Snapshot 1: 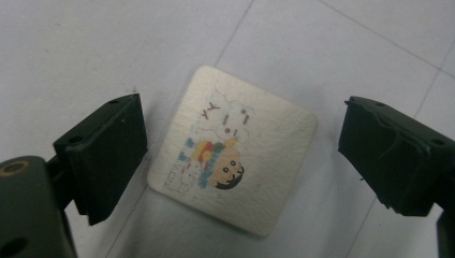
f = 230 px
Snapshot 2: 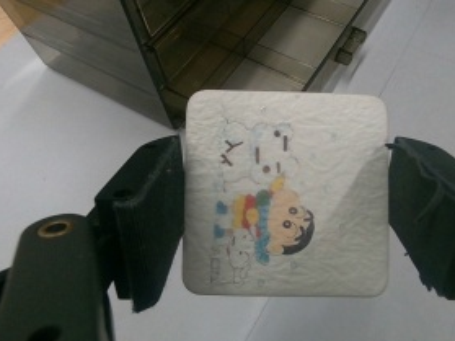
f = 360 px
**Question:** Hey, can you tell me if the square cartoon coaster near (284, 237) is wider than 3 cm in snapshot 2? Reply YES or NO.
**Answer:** YES

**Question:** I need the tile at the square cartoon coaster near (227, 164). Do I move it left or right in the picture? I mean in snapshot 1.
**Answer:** left

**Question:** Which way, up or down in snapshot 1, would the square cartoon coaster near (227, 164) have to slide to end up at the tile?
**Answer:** up

